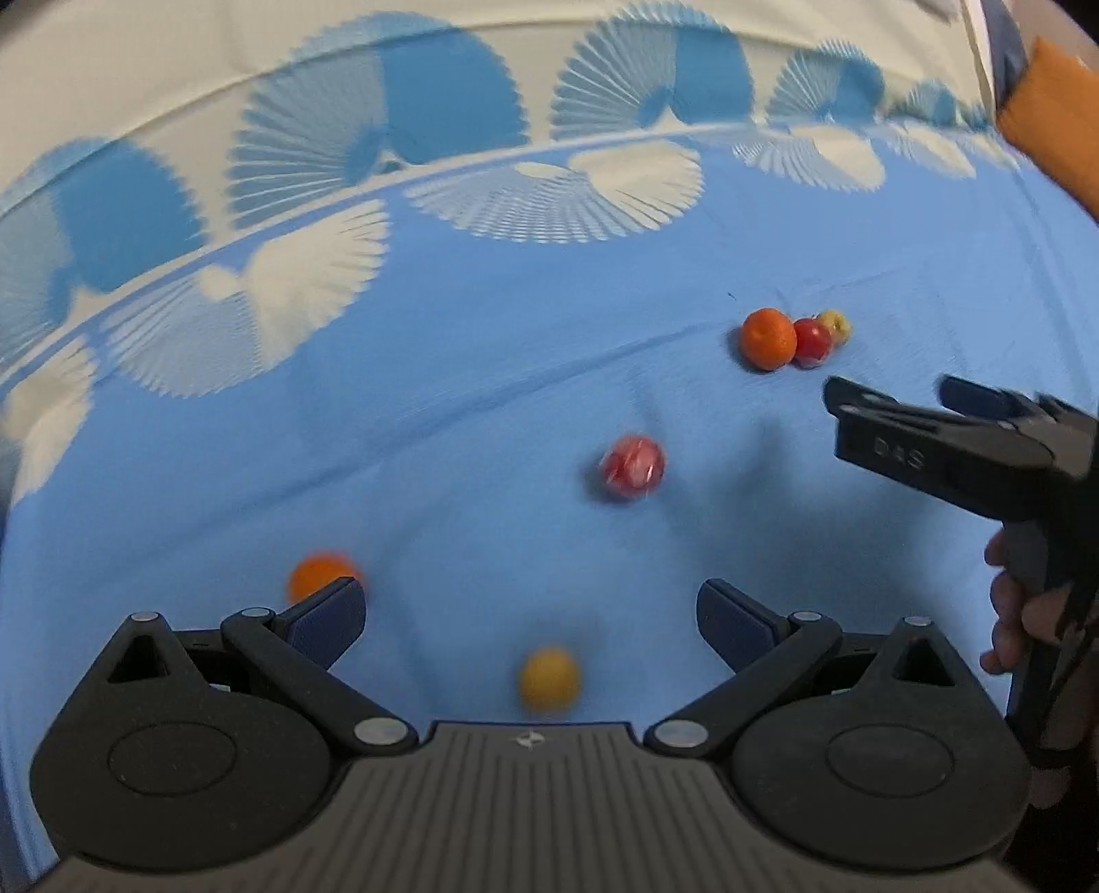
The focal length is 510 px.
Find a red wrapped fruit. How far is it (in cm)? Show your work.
Position in the image: (631, 464)
Edge pixels: (611, 493), (655, 442)
Size in the image = sqrt((655 - 611)^2 + (493 - 442)^2) = 67 px
Real size ≈ 3.2 cm
Distance = focal length * real size / size in the image = 510 * 3.2 / 67 = 24.4 cm
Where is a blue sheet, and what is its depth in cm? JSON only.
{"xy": [480, 385], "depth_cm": 29.4}
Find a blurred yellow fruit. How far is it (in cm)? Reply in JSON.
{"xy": [549, 676], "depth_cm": 19.4}
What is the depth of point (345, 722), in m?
0.061
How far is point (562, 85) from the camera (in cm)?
39.4
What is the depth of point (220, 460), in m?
0.281
